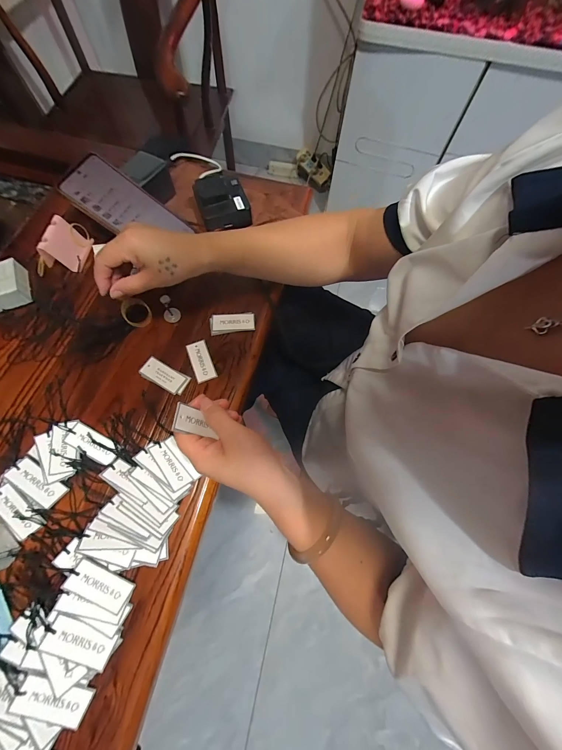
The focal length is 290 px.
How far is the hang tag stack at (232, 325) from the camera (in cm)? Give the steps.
Edge pixels: (209, 325), (255, 322)
Real span ≈ 6.1 cm
Span in pixels = √((255 − 209)² + (325 − 322)²) = 46 px
Distance from the camera = focal length × real span / span in pixels = 290 × 6.1 / 46 = 38.5 cm
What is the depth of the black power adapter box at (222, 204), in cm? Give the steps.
Edge pixels: (213, 173), (233, 229)
Real span ≈ 8.8 cm
Span in pixels = √((233 − 213)² + (229 − 173)²) = 59 px
Distance from the camera = focal length × real span / span in pixels = 290 × 8.8 / 59 = 43.3 cm
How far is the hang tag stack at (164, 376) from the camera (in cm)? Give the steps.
Edge pixels: (143, 364), (185, 388)
Real span ≈ 6.0 cm
Span in pixels = √((185 − 143)² + (388 − 364)²) = 48 px
Distance from the camera = focal length × real span / span in pixels = 290 × 6.0 / 48 = 36.2 cm
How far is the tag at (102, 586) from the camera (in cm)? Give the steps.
Edge pixels: (71, 573), (128, 602)
Real span ≈ 6.0 cm
Span in pixels = √((128 − 71)² + (602 − 573)²) = 64 px
Distance from the camera = focal length × real span / span in pixels = 290 × 6.0 / 64 = 27.2 cm
